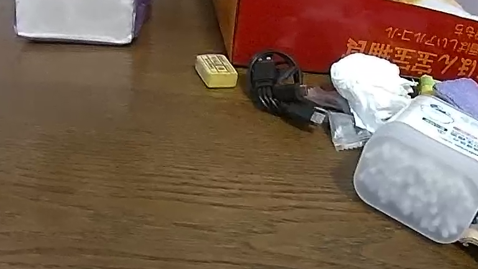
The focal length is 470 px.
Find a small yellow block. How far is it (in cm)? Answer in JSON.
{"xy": [214, 68], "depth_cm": 31.9}
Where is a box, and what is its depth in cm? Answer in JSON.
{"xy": [263, 3], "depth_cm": 31.6}
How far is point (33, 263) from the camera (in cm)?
18.2
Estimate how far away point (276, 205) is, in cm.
23.3
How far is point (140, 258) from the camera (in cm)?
19.4
